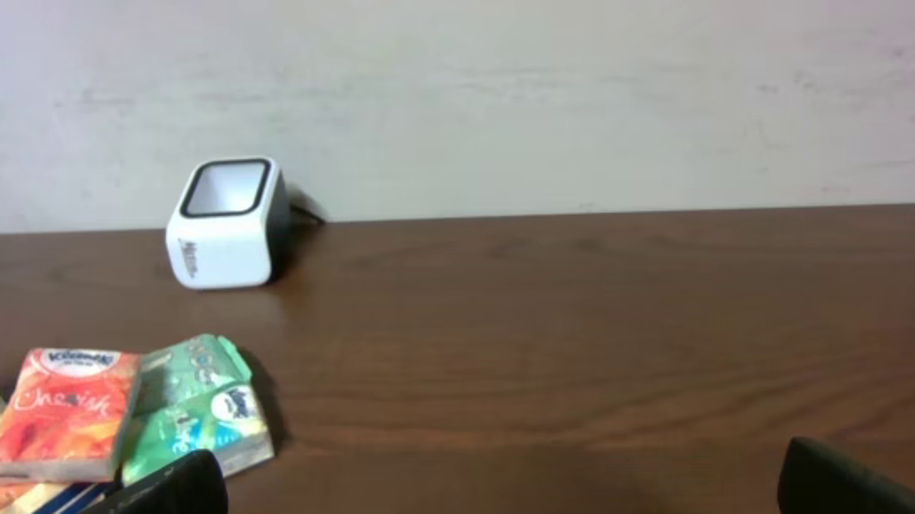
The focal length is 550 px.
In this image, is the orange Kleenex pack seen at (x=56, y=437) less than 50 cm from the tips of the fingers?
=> Yes.
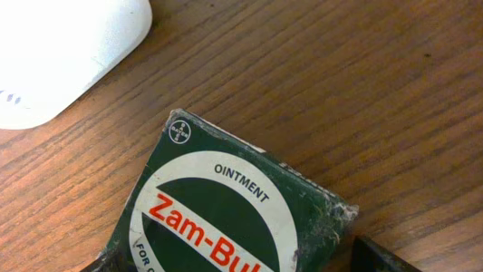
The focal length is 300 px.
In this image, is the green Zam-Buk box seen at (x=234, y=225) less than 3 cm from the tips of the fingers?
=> Yes.
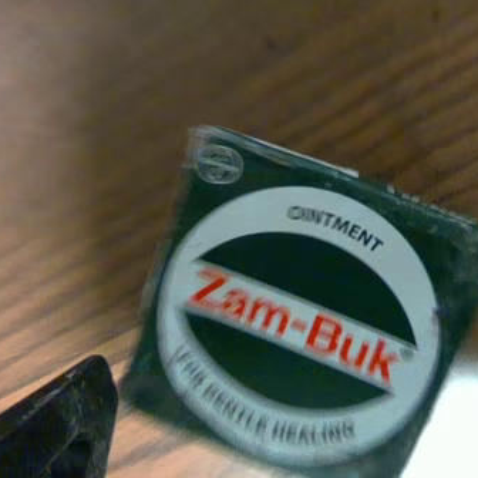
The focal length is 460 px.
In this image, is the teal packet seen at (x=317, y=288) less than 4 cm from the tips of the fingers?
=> Yes.
